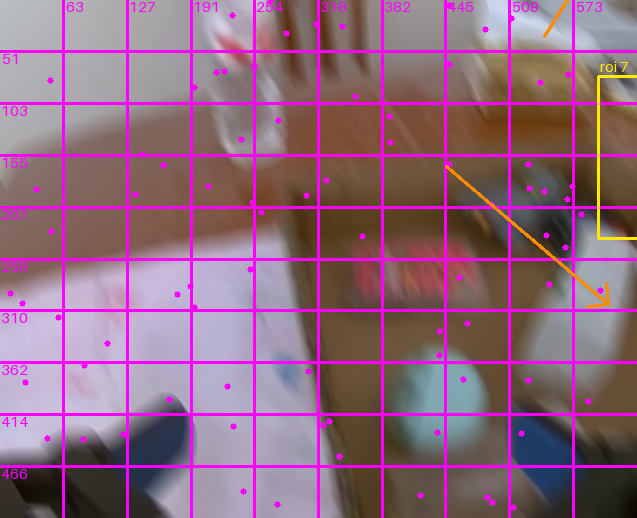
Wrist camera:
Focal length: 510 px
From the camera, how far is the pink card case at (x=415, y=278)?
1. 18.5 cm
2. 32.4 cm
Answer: 2.
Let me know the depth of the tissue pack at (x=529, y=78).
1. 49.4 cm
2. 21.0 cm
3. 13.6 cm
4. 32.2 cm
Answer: 1.
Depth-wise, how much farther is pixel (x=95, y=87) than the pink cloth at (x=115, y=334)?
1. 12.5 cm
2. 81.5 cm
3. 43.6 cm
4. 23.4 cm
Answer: 2.
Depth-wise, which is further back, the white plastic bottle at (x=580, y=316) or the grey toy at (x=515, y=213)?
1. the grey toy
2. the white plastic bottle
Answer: 1.
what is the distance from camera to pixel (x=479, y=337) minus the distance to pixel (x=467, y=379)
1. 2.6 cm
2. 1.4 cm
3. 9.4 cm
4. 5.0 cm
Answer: 4.
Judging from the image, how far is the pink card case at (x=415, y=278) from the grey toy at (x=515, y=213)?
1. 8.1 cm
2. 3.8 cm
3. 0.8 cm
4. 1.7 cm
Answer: 1.
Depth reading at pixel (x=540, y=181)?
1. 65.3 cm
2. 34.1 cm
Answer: 2.
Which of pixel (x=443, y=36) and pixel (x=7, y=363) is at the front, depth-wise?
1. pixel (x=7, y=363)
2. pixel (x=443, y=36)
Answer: 1.
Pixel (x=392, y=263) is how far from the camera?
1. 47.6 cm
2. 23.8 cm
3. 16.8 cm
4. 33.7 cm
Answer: 4.
